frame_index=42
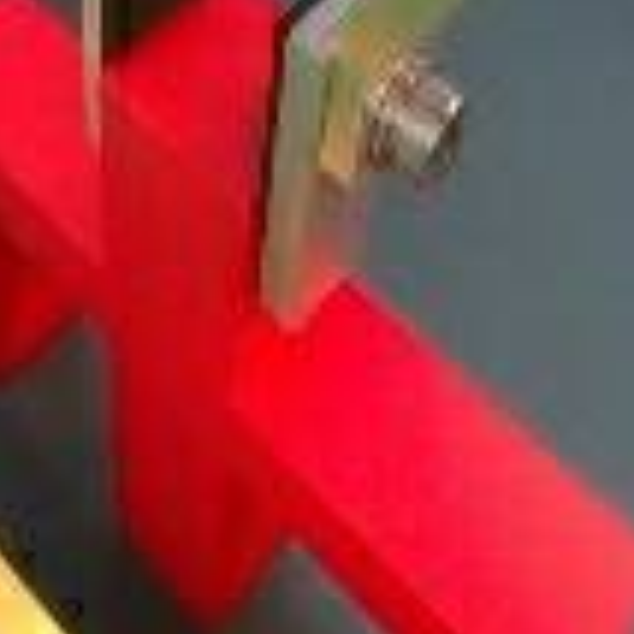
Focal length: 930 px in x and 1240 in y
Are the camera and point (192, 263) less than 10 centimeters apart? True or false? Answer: False
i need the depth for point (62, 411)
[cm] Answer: 22.6 centimeters
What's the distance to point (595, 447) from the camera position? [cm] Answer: 24.5 centimeters
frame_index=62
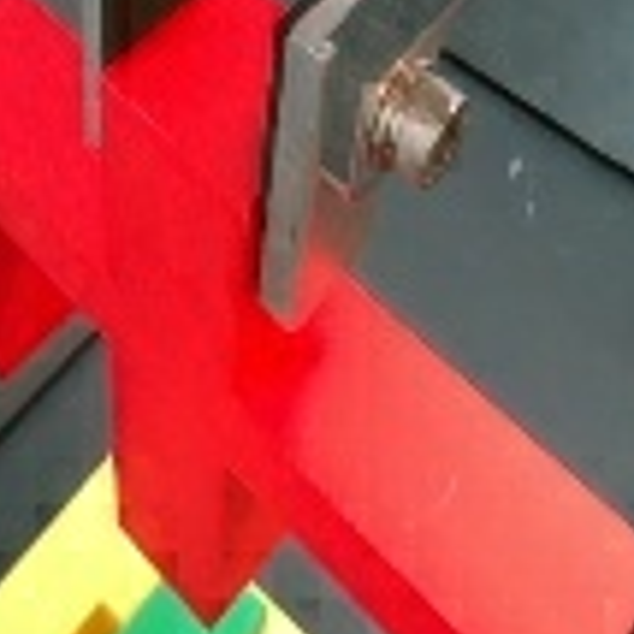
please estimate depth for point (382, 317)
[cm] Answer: 17.1 centimeters
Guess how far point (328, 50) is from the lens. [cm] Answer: 11.5 centimeters
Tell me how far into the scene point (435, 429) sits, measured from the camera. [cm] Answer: 16.1 centimeters
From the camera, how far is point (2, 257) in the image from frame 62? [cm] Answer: 21.4 centimeters
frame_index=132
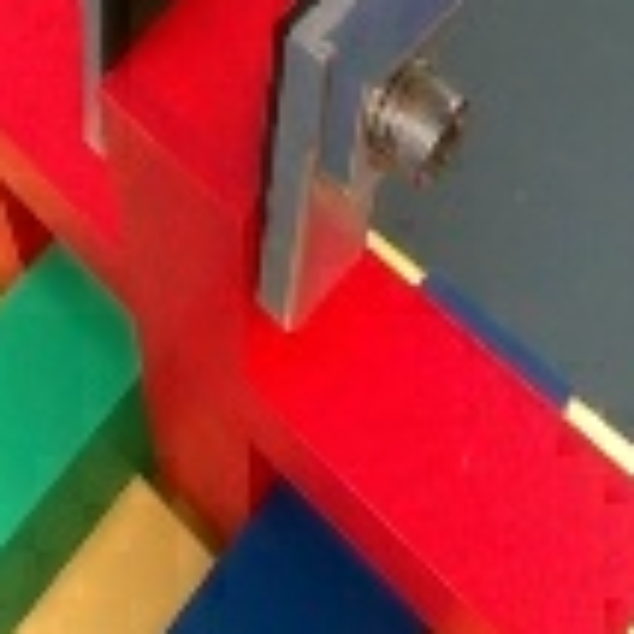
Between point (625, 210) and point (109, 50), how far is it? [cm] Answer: 22.3 centimeters
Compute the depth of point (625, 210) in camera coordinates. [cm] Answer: 32.7 centimeters
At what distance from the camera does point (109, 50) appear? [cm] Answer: 14.8 centimeters
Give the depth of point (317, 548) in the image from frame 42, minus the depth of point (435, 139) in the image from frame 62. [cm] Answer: 4.7 centimeters
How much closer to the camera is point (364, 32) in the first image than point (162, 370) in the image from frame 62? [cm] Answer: 5.2 centimeters
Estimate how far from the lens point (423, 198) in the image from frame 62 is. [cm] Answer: 59.8 centimeters
